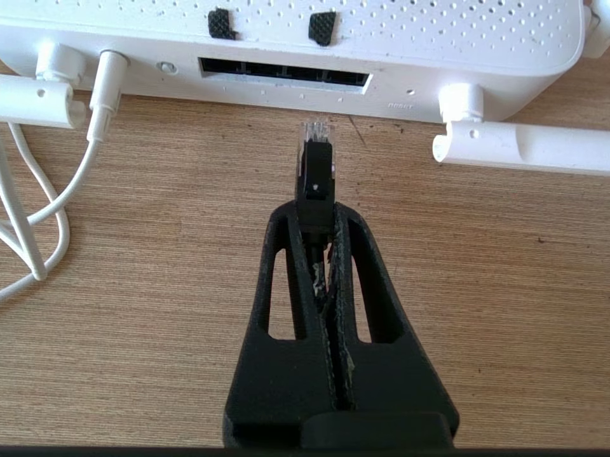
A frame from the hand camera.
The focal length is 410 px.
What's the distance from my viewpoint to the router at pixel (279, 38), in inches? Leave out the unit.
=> 5.3
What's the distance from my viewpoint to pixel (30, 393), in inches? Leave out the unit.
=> 5.3
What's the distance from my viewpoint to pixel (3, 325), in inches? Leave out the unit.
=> 5.5
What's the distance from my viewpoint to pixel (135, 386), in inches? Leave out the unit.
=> 5.5
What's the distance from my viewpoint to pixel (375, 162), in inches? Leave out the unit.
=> 6.7
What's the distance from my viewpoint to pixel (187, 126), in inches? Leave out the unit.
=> 6.5
